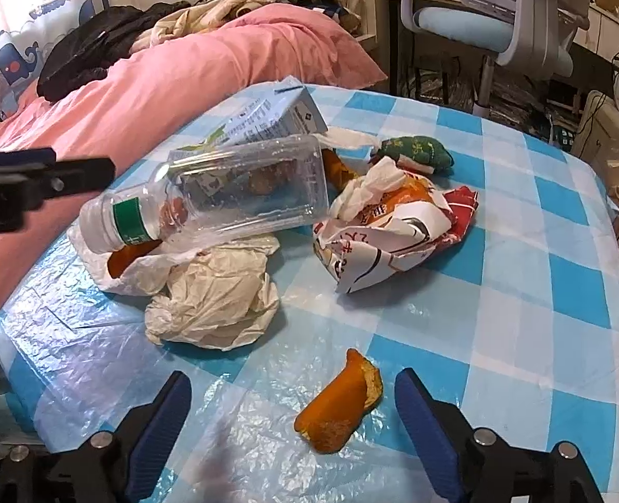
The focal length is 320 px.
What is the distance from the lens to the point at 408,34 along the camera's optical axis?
1252 mm

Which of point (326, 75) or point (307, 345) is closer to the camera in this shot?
point (307, 345)

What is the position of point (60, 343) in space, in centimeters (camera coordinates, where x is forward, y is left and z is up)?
(16.4, 17.6, -5.9)

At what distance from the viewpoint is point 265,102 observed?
9.05 inches

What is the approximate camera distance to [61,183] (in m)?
0.10

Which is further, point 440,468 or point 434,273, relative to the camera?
point 434,273

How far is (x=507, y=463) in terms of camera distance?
0.176 feet

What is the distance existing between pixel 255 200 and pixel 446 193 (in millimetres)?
144

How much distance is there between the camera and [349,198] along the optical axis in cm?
20.4

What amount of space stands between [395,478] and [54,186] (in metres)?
0.20

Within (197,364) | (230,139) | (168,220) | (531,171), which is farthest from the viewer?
(531,171)

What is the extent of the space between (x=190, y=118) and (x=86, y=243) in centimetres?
26.9

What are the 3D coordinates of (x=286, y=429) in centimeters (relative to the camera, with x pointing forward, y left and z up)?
(13.0, 1.0, -8.2)

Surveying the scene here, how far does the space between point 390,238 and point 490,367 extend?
0.09m

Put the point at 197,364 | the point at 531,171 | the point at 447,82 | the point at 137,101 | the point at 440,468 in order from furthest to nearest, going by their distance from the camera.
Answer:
the point at 447,82, the point at 137,101, the point at 531,171, the point at 197,364, the point at 440,468

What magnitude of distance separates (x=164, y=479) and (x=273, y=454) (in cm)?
5.7

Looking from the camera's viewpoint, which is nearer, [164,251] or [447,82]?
[164,251]

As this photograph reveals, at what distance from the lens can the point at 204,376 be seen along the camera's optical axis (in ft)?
0.49

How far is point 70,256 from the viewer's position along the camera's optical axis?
224 millimetres

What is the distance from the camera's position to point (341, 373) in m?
0.13

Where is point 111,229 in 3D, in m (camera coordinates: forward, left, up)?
(0.172, 0.124, 0.018)

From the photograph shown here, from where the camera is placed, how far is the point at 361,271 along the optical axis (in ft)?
0.52

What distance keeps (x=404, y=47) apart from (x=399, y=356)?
1.54 meters
